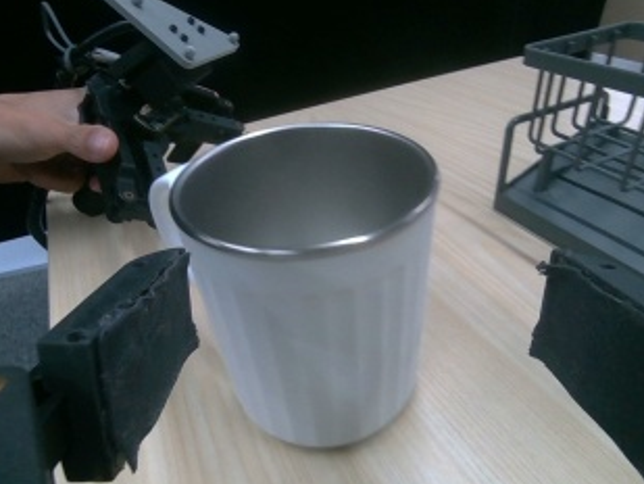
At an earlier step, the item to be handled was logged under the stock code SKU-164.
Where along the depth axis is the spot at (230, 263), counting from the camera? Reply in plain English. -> In camera coordinates, the spot at (230, 263) has a depth of 0.125 metres.
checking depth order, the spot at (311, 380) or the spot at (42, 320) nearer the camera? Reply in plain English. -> Weighing the spot at (311, 380) against the spot at (42, 320) for camera distance, the nearer is the spot at (311, 380).
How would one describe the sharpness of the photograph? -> The photograph is somewhat soft and lacks fine detail.
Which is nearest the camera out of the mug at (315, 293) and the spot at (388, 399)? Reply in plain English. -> In the comparison between the mug at (315, 293) and the spot at (388, 399), the closer to the camera is the mug at (315, 293).
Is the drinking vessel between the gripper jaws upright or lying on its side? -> It is upright.
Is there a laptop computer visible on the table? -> No, there is not.
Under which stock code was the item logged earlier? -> The item was logged under the stock code SKU-164.
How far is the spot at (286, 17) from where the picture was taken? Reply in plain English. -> The distance between the lens and the spot at (286, 17) is 1.025 metres.
